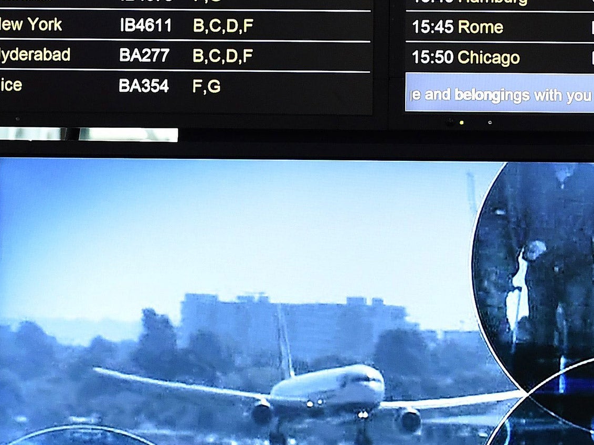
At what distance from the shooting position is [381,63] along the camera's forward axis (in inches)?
84.1

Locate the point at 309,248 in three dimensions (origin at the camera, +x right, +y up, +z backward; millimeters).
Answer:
(26, -52, -2083)

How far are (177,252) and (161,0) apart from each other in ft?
1.70

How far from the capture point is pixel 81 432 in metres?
2.10

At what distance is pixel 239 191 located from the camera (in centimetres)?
210

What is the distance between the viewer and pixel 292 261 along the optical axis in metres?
2.08

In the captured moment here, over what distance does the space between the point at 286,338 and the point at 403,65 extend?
60 cm

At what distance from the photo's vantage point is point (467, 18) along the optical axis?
2.12 m

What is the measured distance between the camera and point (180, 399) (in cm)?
208

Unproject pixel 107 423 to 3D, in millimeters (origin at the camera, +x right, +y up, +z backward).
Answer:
(-372, -396, -2095)

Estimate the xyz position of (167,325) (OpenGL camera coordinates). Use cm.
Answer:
(-25, -20, -209)

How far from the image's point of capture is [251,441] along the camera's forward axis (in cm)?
206

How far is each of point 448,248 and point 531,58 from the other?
418mm

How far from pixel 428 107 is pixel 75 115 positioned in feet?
2.36

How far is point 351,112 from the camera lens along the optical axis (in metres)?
2.14

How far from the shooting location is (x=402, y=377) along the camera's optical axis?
204cm

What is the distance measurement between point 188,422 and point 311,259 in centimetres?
40

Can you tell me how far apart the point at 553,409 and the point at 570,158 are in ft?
1.60
